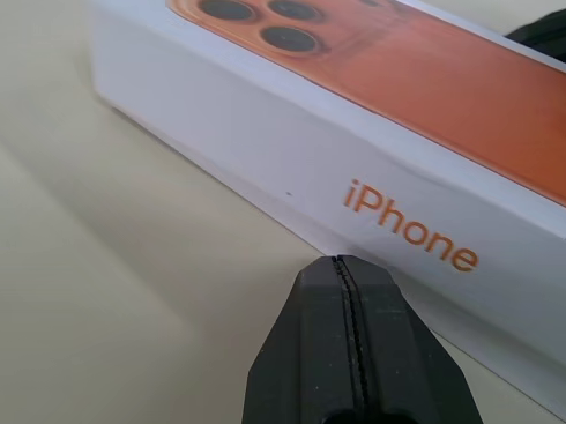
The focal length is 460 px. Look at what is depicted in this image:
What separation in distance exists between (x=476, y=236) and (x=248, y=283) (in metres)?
0.048

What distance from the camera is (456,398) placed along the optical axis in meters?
0.060

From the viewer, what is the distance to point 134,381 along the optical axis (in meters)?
0.080

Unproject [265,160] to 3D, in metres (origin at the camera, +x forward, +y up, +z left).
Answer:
(0.098, 0.011, 0.004)

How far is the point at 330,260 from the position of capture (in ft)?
0.306

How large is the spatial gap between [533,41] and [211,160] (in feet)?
0.406

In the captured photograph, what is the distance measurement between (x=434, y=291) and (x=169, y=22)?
0.269 feet

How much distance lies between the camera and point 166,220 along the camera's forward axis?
4.21 inches

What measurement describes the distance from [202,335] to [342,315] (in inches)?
1.30

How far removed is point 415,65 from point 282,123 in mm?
42

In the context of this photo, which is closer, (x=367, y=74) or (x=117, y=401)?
(x=117, y=401)

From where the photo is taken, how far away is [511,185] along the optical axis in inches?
3.11

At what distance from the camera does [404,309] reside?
0.070 metres

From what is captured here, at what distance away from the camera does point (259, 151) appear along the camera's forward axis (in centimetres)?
9.8

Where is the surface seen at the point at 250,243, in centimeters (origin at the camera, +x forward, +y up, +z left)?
(10.7, -0.7, 0.8)

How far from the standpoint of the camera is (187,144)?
0.111 meters

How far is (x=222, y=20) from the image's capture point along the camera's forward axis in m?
0.110

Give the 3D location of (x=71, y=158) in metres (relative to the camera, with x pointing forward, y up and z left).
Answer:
(0.112, 0.013, 0.051)

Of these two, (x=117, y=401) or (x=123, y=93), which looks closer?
(x=117, y=401)

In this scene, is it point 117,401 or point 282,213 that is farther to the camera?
point 282,213
